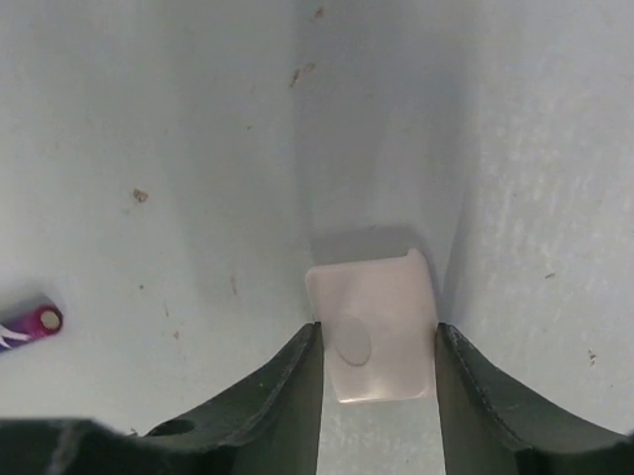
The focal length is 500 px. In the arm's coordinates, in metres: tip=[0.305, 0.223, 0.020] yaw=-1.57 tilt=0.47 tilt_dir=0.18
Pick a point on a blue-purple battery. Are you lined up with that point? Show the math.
Blue-purple battery: pixel (12, 333)
Going straight down, the gripper lands at: (382, 326)
Error right in the picture ≈ -0.117 m
Error up in the picture ≈ -0.002 m
Picture right, in the arm's axes = (cos(yaw), sin(yaw)) = (cos(-1.57), sin(-1.57)) = (0.001, -1.000)
Picture up, in the arm's axes = (-sin(yaw), cos(yaw)) = (1.000, 0.001)
Move = error right * picture right + error up * picture up = -0.117 * (0.001, -1.000) + (-0.002) * (1.000, 0.001) = (-0.002, 0.117) m
New position = tip + move = (0.305, 0.223) + (-0.002, 0.117) = (0.303, 0.340) m
Distance to move = sqrt((-0.002)^2 + 0.117^2) = 0.117 m
Lined up (within 0.02 m)? 0.117 >= 0.02, so no
